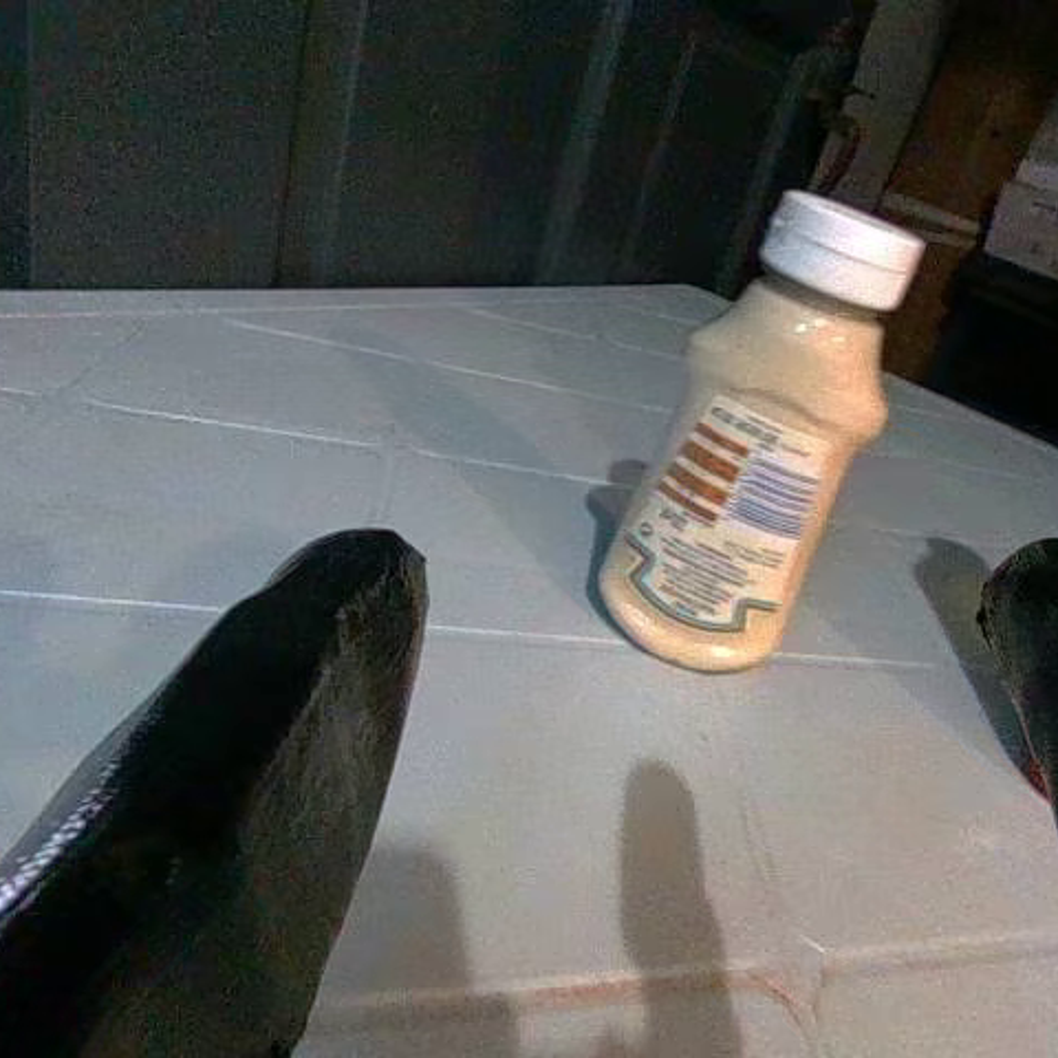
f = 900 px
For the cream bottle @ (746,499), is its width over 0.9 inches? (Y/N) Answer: Y
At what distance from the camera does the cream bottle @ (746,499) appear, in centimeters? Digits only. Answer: 24.4
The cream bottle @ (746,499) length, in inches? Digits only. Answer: 5.2
